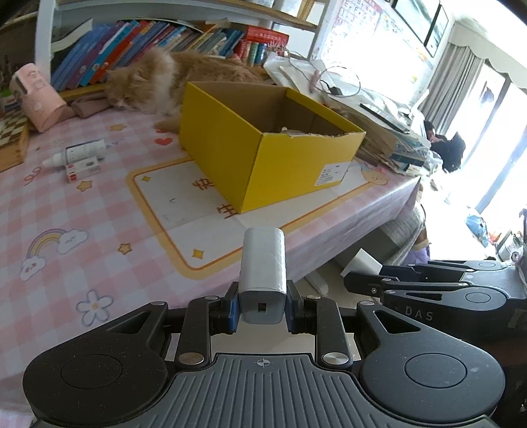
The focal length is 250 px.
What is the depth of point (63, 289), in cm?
18.1
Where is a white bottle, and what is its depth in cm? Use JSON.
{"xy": [82, 149], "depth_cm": 29.5}
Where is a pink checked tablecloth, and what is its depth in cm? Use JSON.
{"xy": [66, 214], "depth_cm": 24.1}
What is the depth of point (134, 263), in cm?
23.1
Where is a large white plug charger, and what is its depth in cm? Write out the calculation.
Pixel: (263, 273)
Endpoints: (239, 275), (286, 275)
Size in the image = 286 - 239 = 47 px
Actual size ≈ 2.4 cm
Distance = focal length · actual size / size in the image = 250 · 2.4 / 47 = 12.8 cm
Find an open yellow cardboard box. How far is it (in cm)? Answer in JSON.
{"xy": [263, 145], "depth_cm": 25.7}
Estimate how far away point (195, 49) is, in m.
0.61
